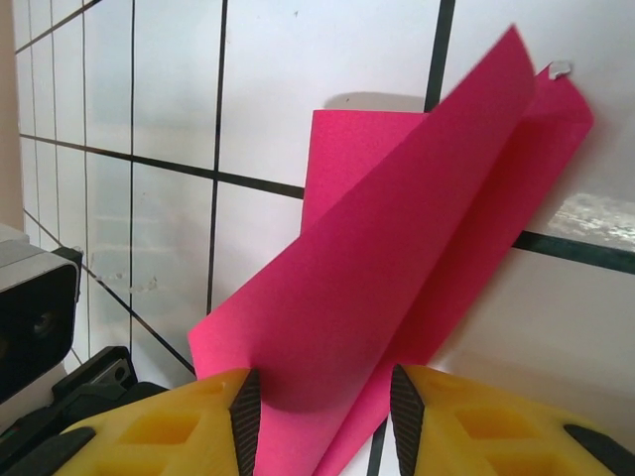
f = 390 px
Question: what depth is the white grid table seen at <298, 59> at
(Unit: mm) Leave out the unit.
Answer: 128

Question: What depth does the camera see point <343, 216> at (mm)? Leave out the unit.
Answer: 84

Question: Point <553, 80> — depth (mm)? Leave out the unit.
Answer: 76

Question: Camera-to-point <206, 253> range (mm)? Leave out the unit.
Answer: 181

